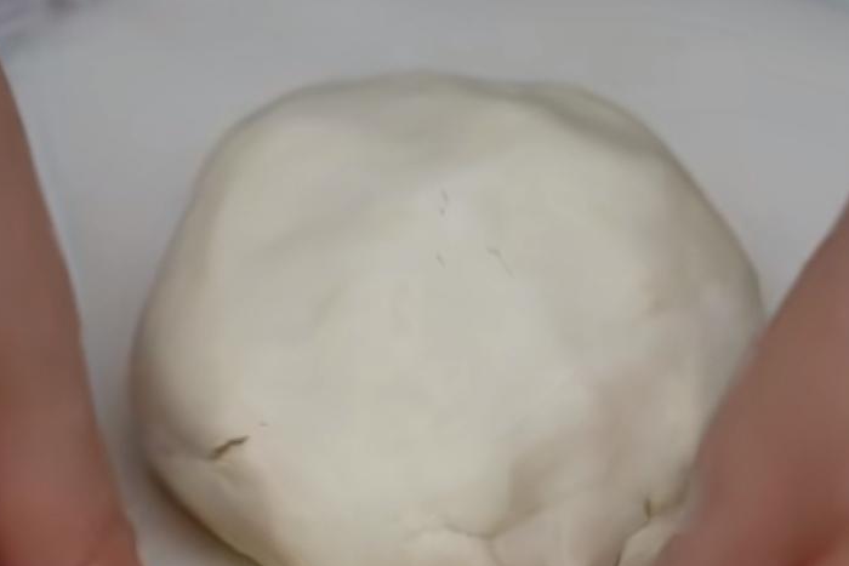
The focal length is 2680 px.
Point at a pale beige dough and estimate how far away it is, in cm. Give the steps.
Location: (443, 348)
Endpoints: (135, 378), (758, 316)
Apparent size = √((758 - 135)² + (378 - 316)²) = 626 px
Physical size ≈ 11.3 cm
Depth = focal length · physical size / apparent size = 2680 · 11.3 / 626 = 48.4 cm
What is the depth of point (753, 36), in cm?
58.5
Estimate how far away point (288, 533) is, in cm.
47.2
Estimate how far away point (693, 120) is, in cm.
57.3
